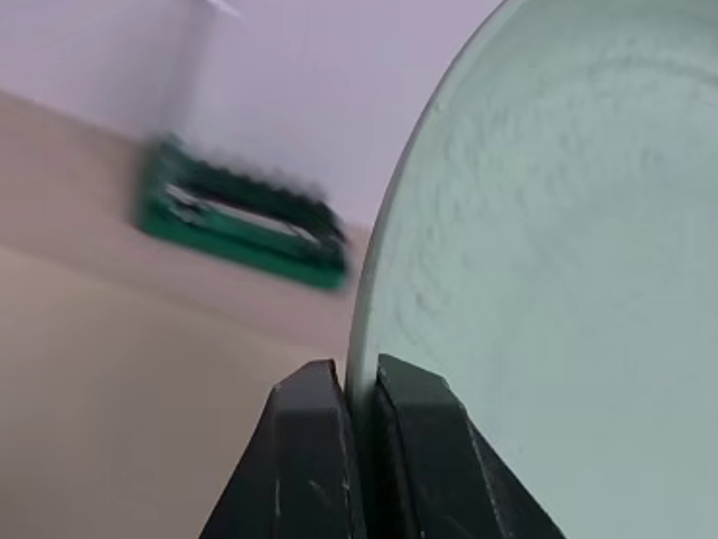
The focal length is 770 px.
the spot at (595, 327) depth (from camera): 14.9 cm
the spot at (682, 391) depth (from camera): 15.7 cm
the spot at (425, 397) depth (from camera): 8.3 cm
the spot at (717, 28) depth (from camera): 17.4 cm
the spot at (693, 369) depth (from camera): 15.9 cm
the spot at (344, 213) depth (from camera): 64.0 cm
